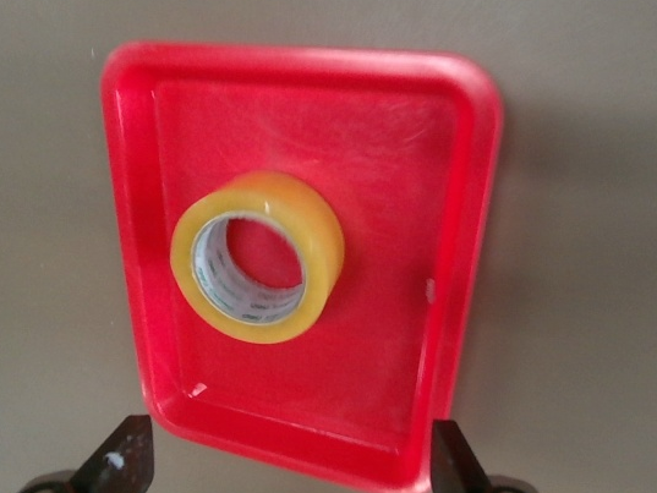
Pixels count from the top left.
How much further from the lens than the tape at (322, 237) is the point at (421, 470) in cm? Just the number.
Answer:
5.1
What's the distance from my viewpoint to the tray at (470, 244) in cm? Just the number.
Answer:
29.4
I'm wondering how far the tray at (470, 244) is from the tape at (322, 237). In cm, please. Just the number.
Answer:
9.5
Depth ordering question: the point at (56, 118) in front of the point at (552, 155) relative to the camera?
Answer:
no
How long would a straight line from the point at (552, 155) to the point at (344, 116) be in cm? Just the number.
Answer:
13.1
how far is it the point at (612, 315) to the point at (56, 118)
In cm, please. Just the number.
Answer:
44.1
